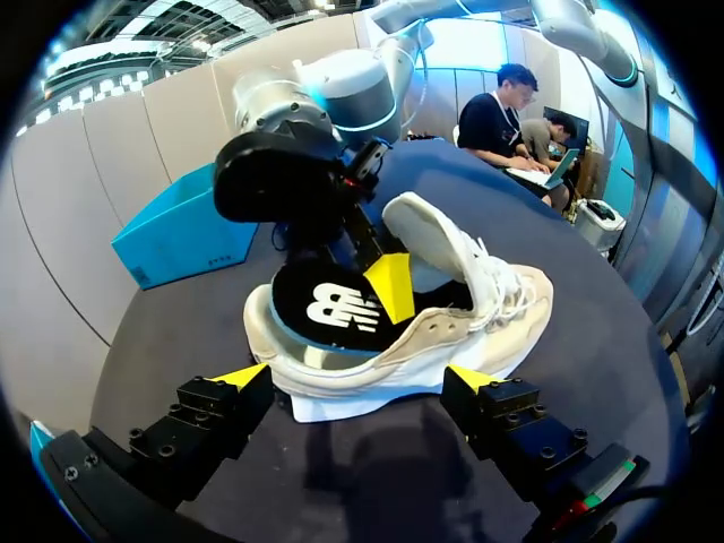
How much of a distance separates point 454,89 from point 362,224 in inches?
85.44

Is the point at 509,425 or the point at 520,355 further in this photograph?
the point at 520,355

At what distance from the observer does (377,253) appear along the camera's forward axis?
0.141 m

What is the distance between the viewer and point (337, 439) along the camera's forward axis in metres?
0.171

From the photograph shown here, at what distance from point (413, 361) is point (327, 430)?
0.373ft

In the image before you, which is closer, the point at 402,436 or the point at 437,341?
the point at 437,341

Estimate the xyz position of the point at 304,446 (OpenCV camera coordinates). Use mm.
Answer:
(-48, 148, 168)

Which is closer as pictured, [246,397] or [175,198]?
[246,397]

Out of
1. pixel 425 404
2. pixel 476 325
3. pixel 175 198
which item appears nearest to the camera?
pixel 476 325

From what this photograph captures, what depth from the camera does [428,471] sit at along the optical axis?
14.0 centimetres

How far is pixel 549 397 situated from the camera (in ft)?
0.510

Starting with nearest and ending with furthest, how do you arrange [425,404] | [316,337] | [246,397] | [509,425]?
[509,425] → [246,397] → [316,337] → [425,404]

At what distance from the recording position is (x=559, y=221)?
1.161 feet

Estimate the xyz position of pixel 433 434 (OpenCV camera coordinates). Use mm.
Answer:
(63, 133, 163)

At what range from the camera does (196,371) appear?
231mm

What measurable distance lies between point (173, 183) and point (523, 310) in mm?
826

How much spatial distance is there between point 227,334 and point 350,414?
7.49 inches

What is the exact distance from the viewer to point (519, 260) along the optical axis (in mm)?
294

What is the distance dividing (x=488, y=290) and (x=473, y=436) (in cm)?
9.4

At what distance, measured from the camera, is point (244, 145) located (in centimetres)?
12.0

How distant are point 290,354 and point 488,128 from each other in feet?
4.692

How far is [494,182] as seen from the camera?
496 millimetres

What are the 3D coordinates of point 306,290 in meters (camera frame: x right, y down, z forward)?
(-0.028, 0.007, 0.124)
